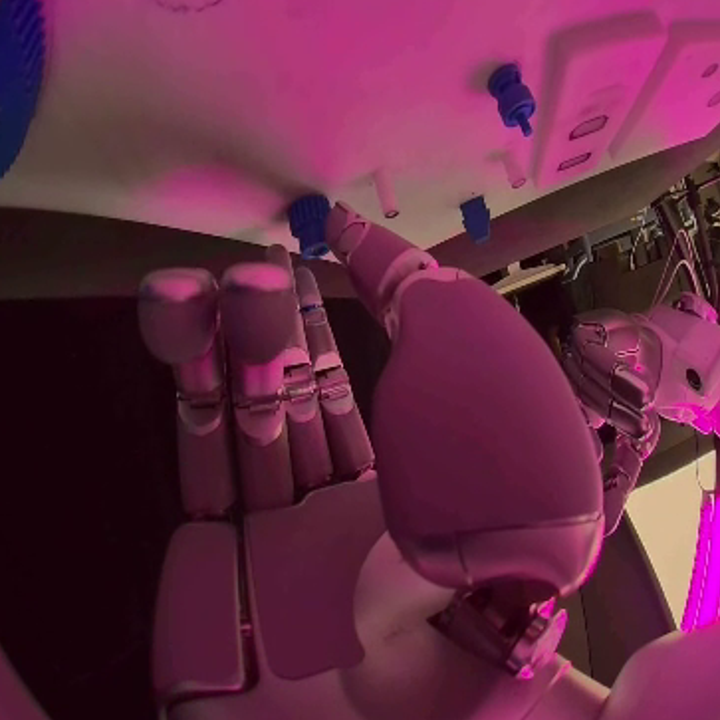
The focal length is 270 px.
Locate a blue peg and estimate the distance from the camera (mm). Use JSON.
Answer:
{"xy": [512, 94], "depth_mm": 63}

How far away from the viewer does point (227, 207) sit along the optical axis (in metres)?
0.104

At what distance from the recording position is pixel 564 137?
3.62 inches

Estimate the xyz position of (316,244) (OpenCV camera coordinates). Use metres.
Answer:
(-0.021, -0.044, 0.123)

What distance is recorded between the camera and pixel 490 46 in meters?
0.054

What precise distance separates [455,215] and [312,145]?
0.464ft

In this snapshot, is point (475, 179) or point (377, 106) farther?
point (475, 179)

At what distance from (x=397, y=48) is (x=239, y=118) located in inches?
2.01

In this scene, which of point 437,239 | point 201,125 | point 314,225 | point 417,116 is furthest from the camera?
point 437,239

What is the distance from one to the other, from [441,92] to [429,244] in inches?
6.93

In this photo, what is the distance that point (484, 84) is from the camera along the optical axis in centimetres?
7.0

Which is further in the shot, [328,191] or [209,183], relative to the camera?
[328,191]

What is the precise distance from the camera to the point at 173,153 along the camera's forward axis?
0.214 feet

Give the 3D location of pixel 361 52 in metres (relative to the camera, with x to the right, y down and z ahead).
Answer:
(-0.001, -0.068, 0.055)

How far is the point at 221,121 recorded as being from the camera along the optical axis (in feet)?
0.206

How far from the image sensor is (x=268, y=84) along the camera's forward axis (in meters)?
0.057

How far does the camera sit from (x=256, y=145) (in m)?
0.078

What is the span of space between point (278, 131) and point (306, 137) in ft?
0.036
